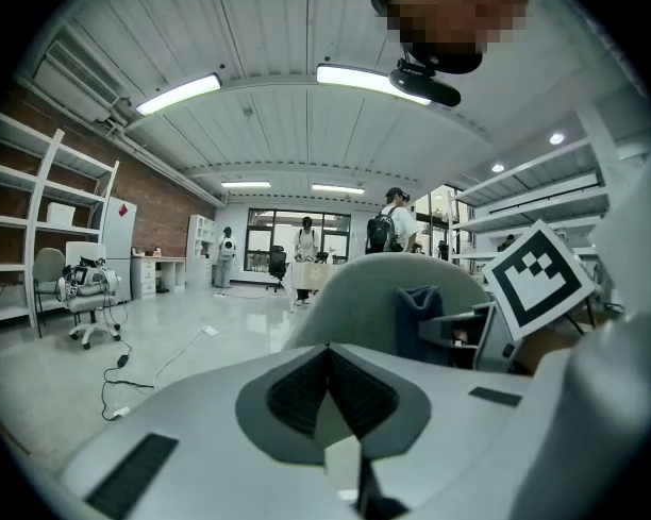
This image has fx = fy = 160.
**Question:** distance from the spot at x=365, y=215 to the spot at x=182, y=287?
1) 3.2 m
2) 5.7 m
**Answer:** 2

**Question:** distance from the spot at x=426, y=141 to the spot at x=226, y=358?
1) 3.9 m
2) 1.3 m
3) 2.3 m
4) 6.6 m
**Answer:** 1

**Question:** distance from the spot at x=235, y=217 to the spot at x=211, y=398?
1) 2.7 m
2) 5.7 m
**Answer:** 2

**Question:** Which is more close to camera, the spot at x=182, y=287 or the spot at x=235, y=217?
1) the spot at x=235, y=217
2) the spot at x=182, y=287
**Answer:** 2

**Question:** From the camera, how far is the spot at x=226, y=358?
1) 2.6 m
2) 1.0 m
3) 1.7 m
**Answer:** 2

**Question:** What's the camera's distance to the spot at x=365, y=215?
1) 5.3 m
2) 2.6 m
**Answer:** 1

